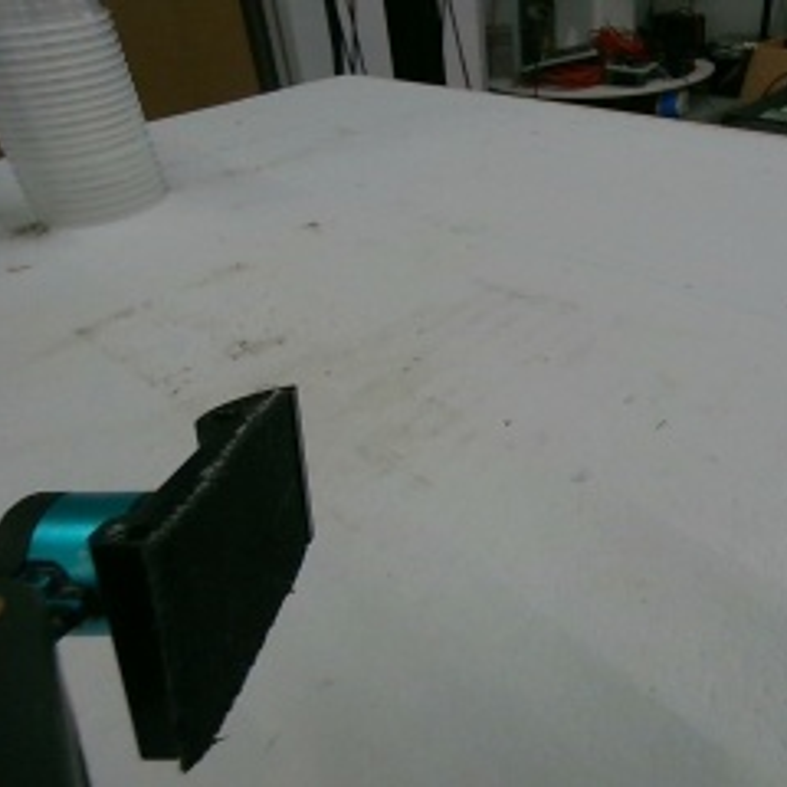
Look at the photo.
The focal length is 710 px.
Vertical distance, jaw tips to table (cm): 5.4
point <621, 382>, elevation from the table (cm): 0.0
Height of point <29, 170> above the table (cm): 3.0
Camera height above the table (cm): 12.7
